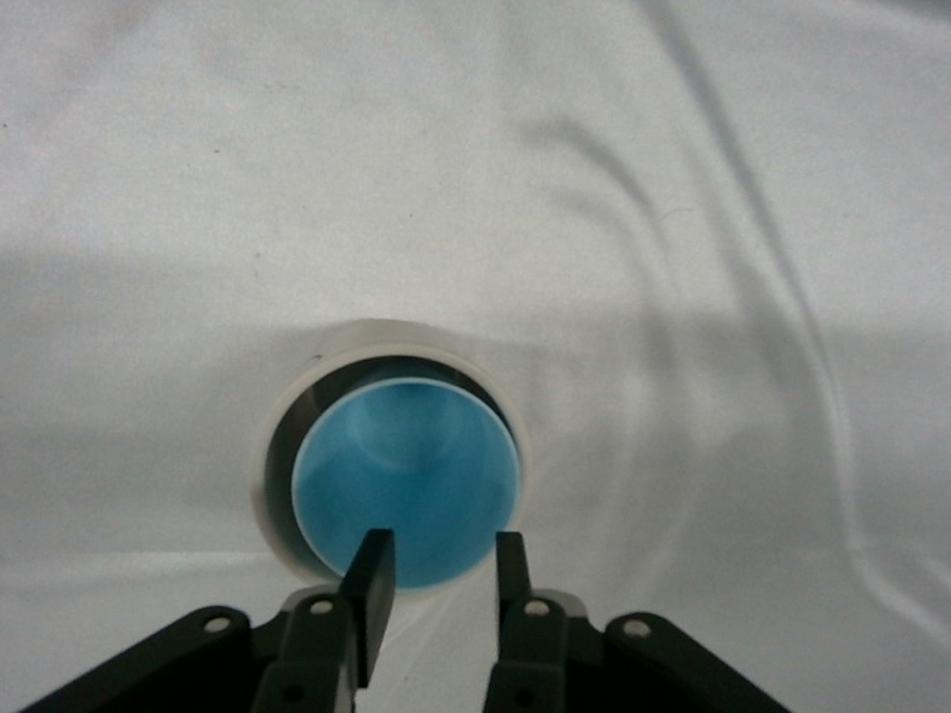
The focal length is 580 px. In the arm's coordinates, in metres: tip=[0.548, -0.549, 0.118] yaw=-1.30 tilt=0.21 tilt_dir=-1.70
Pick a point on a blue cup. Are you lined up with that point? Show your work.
Blue cup: at (410, 456)
Going straight down, the gripper lands at: (413, 456)
Error right in the picture ~ -0.001 m
Error up in the picture ~ -0.001 m
Picture right, in the arm's axes = (cos(yaw), sin(yaw)) = (cos(-1.30), sin(-1.30)) = (0.267, -0.964)
Picture up, in the arm's axes = (-sin(yaw), cos(yaw)) = (0.964, 0.267)
Move = error right * picture right + error up * picture up = -0.001 * (0.267, -0.964) + (-0.001) * (0.964, 0.267) = (-0.001, 0.001) m
New position = tip + move = (0.548, -0.549) + (-0.001, 0.001) = (0.547, -0.548) m
Distance to move = sqrt((-0.001)**2 + 0.001**2) = 0.001 m
Lined up (within 0.02 m)? 0.001 < 0.02, so yes
